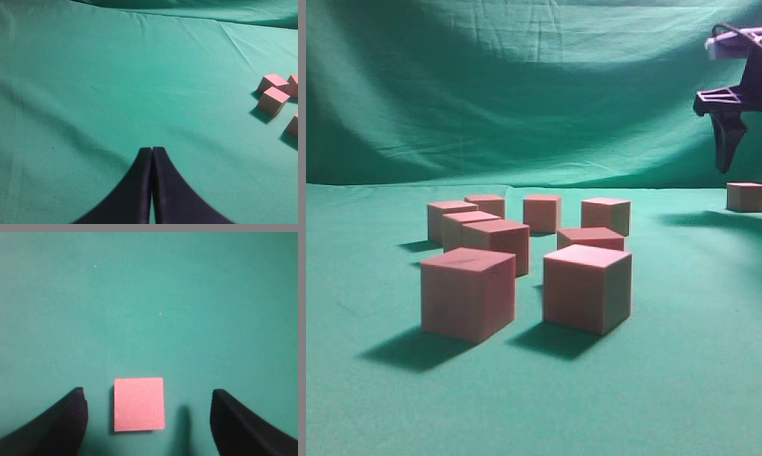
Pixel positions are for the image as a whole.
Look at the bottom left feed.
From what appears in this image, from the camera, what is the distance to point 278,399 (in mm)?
182

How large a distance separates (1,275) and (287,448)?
0.718 ft

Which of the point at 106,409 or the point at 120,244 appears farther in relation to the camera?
the point at 120,244

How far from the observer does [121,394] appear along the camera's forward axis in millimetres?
146

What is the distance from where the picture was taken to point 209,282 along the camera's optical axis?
0.200 metres

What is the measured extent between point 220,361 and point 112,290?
0.352 feet

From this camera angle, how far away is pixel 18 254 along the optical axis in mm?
193

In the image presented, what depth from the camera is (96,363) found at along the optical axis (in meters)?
0.179

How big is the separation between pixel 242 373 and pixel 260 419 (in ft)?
0.338

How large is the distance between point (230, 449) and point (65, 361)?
13.2 centimetres

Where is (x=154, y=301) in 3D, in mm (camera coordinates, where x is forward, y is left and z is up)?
(193, -4, 29)

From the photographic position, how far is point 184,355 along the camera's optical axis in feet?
0.609

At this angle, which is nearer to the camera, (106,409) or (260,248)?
(106,409)

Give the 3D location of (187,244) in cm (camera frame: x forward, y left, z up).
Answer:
(20.7, -3.4, 8.1)

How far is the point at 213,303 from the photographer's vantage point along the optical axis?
196 millimetres

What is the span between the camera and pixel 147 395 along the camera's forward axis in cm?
14.6
